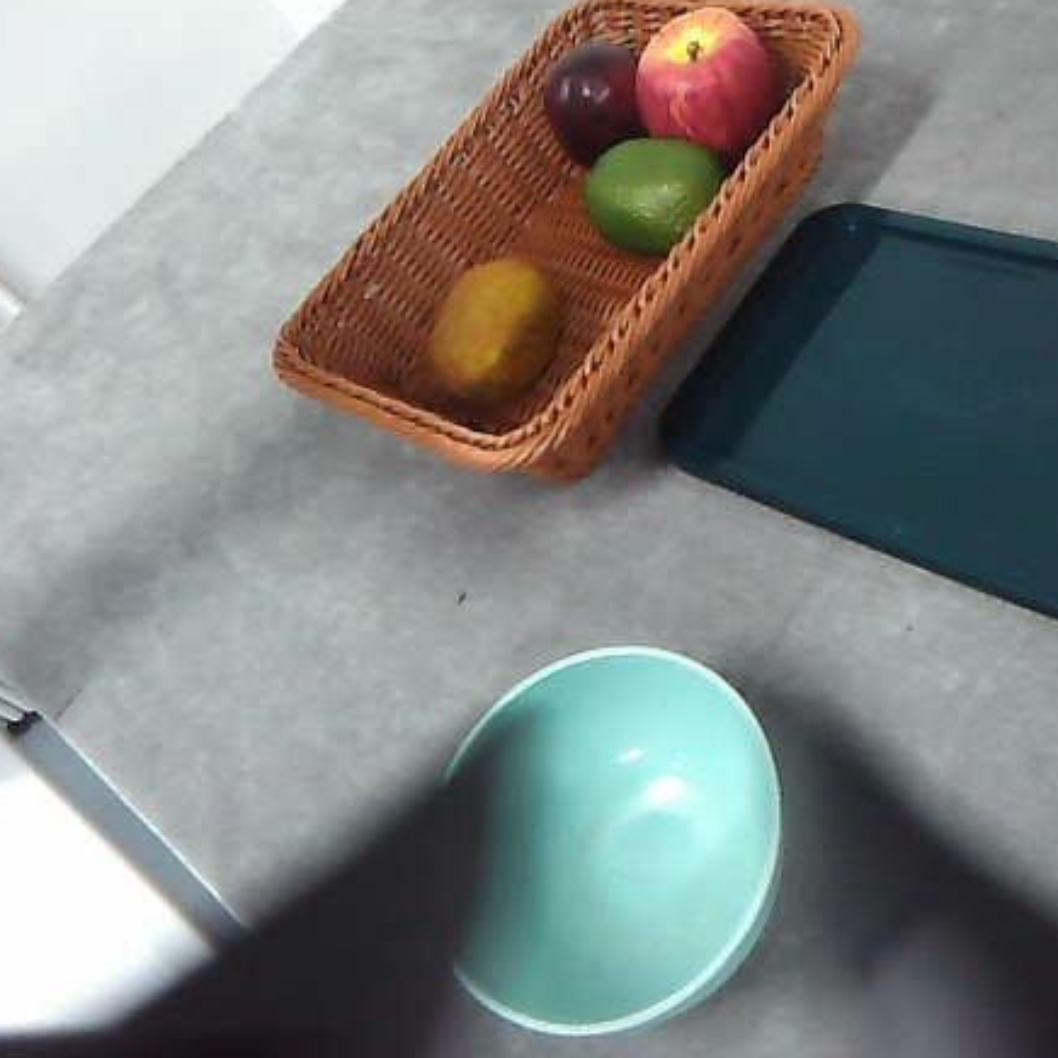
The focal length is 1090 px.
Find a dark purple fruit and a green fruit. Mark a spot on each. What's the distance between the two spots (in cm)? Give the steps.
Dark purple fruit: at (593, 93), depth ~ 55.8 cm
Green fruit: at (649, 192), depth ~ 51.1 cm
Gap across the image ~ 6.9 cm
Depth gap = 55.8 - 51.1 = 4.7 cm
Total distance = sqrt(gap across the image**2 + depth gap**2) = sqrt(6.9**2 + 4.7**2) = 8.3 cm
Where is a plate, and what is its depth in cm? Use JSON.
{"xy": [1044, 425], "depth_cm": 42.8}
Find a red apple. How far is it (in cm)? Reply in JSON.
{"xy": [707, 78], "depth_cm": 51.8}
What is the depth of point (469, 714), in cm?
45.0
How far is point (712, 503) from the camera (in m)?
0.467
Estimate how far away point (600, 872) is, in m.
0.383
